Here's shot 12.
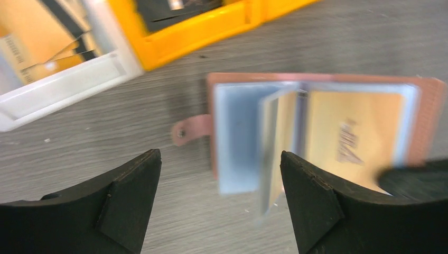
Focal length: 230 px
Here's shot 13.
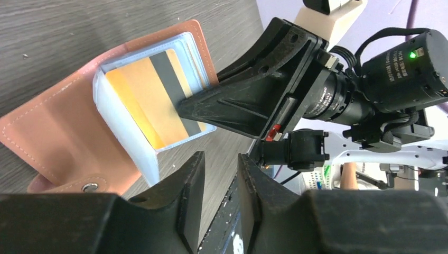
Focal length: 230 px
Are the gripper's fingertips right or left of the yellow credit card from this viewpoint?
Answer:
right
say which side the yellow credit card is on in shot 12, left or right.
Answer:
right
